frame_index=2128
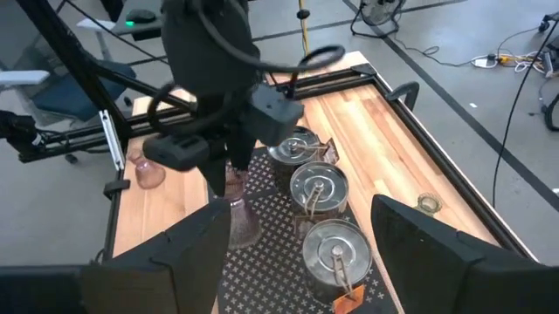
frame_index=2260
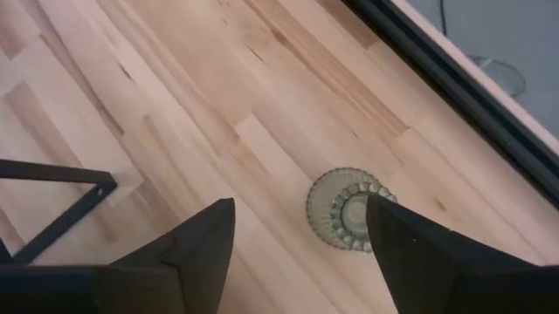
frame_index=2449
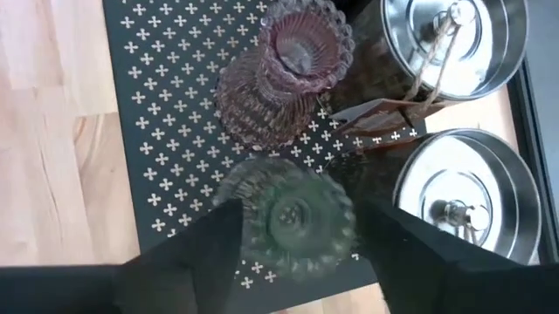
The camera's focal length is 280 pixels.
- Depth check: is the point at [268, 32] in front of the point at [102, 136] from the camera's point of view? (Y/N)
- Y
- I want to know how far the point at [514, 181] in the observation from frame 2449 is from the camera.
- 13 centimetres
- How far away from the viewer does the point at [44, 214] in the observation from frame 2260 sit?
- 28 centimetres
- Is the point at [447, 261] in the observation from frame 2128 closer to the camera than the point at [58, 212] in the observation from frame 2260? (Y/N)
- Y
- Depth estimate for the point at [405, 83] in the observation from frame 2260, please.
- 25 centimetres
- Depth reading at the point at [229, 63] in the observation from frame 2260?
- 27 centimetres
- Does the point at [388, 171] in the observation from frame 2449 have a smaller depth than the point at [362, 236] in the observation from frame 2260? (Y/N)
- Y
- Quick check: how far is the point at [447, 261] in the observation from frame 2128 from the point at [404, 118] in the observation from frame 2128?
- 74 centimetres
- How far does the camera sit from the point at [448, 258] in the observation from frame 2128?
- 6 centimetres
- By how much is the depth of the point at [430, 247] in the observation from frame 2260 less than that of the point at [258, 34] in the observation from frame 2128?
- 279 centimetres
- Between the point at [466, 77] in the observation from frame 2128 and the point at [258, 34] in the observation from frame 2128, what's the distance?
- 189 centimetres
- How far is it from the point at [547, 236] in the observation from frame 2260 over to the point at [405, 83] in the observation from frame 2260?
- 16 centimetres
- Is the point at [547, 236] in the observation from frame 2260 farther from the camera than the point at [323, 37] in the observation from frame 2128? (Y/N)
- N
